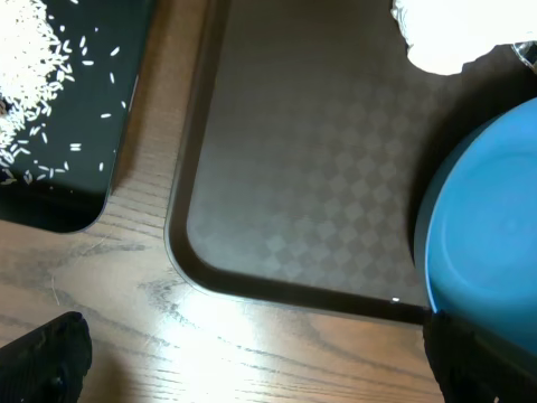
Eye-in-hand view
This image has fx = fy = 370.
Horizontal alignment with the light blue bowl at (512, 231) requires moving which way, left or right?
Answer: I'd say right.
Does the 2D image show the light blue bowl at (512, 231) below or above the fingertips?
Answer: In the 2D image, the light blue bowl at (512, 231) is above the fingertips.
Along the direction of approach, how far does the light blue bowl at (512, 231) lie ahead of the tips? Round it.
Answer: Roughly 0.19 meters.
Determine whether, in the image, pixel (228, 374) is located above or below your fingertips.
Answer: In the image, pixel (228, 374) is below the fingertips.
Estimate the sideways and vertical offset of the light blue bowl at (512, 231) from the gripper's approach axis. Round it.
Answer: Move the gripper 0.21 meters right and 0.08 meters down.
